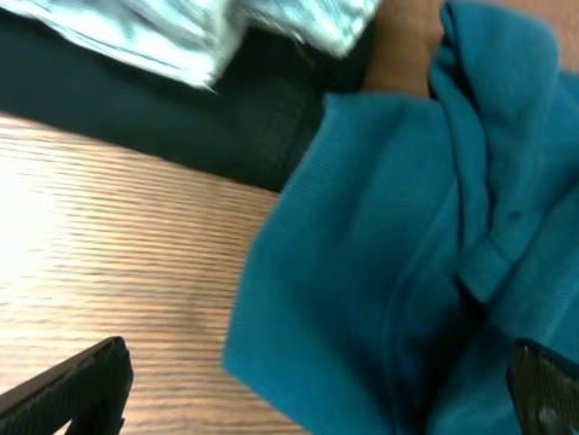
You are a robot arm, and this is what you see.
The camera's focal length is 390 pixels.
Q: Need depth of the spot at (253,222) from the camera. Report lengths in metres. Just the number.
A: 0.162
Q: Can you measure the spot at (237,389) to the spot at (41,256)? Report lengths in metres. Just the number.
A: 0.086
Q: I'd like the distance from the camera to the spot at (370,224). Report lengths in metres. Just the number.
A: 0.156
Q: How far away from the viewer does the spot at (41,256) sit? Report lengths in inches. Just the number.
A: 5.7
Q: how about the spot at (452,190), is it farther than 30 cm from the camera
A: Nope
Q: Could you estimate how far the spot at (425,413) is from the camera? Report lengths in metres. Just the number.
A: 0.149
